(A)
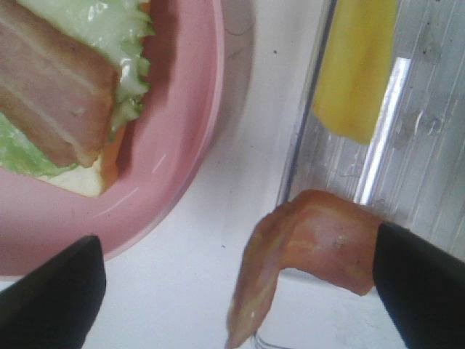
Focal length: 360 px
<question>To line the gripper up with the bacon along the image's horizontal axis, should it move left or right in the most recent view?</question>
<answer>left</answer>
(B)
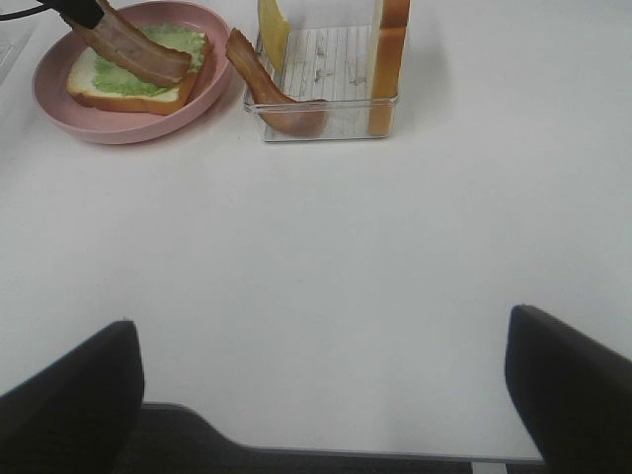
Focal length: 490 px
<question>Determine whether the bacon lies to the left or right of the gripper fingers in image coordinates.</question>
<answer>left</answer>
